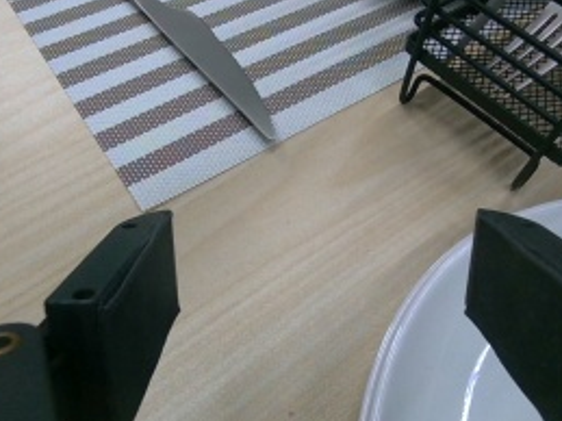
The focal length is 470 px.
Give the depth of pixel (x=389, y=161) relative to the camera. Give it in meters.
0.200 m
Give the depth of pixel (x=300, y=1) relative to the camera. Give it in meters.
0.258 m
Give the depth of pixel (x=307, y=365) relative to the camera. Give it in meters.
0.154 m
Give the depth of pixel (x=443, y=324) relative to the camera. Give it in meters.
0.144 m
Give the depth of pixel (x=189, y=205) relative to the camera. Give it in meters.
0.186 m
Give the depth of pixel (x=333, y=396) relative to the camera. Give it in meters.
0.149 m
